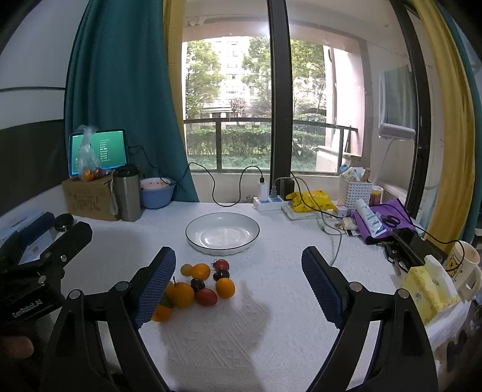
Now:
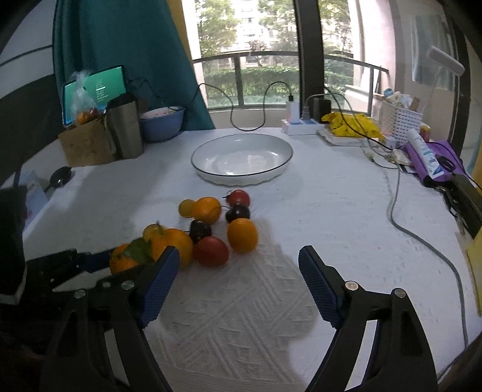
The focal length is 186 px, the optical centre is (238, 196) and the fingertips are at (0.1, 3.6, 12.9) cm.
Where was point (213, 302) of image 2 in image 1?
[209, 326]
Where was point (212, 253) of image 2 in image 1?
[206, 298]
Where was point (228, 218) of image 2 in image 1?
[215, 277]
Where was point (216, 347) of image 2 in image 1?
[213, 350]
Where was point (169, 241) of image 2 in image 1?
[180, 289]
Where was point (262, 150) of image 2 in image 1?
[237, 227]
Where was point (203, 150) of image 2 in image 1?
[193, 226]
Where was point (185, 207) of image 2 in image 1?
[185, 269]
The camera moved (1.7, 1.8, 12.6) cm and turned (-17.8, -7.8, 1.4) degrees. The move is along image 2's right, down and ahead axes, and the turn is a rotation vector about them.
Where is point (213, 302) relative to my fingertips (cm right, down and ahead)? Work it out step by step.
Same point in image 1: (209, 326)
Lens distortion: too large to triangulate
Depth ≈ 14.5 cm
Right of the camera ≈ -2.2 cm
Down from the camera ≈ 9.4 cm
Offset = (right, down, depth) - fingertips = (-2.2, 9.4, 14.5) - (0.1, 3.6, 12.9) = (-2.3, 5.8, 1.6) cm
Between the fingers? no
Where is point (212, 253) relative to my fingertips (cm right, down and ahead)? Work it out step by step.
Same point in image 1: (206, 298)
Lens distortion: too large to triangulate
Depth ≈ 16.5 cm
Right of the camera ≈ -2.4 cm
Down from the camera ≈ 5.2 cm
Offset = (right, down, depth) - fingertips = (-2.4, 5.2, 16.5) - (0.1, 3.6, 12.9) = (-2.5, 1.6, 3.6) cm
Between the fingers? no
